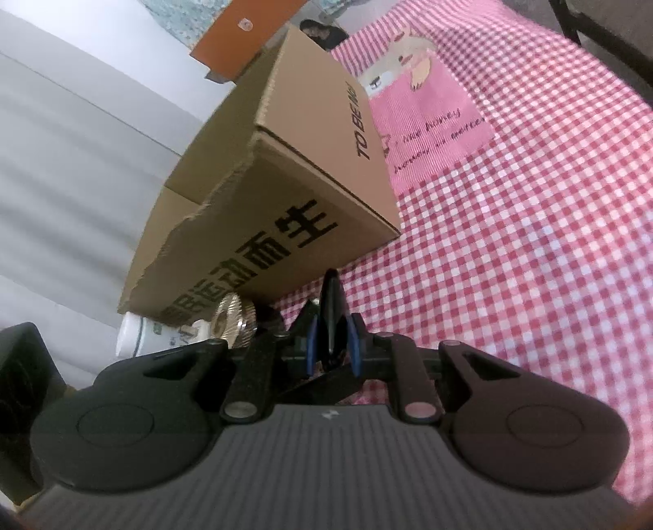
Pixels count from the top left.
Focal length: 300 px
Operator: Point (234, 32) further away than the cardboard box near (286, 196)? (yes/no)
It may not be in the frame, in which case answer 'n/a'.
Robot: yes
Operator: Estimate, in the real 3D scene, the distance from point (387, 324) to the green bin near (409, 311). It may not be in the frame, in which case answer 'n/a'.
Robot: n/a
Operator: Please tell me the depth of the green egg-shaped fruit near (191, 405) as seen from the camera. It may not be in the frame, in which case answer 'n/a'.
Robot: n/a
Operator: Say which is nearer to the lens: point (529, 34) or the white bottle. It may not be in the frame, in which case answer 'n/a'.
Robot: point (529, 34)
